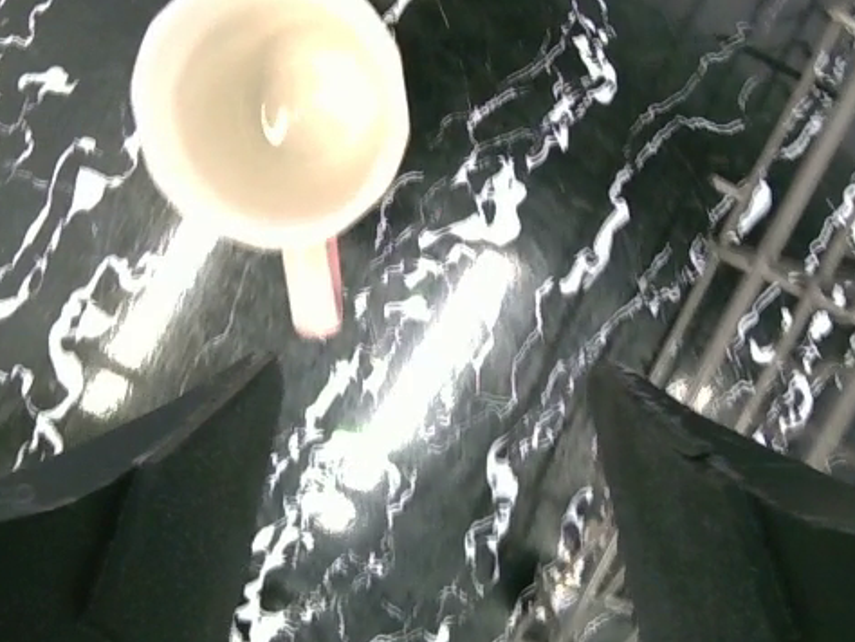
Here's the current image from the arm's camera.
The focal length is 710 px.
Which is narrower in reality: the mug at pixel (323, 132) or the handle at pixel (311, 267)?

handle

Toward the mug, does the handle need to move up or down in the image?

up

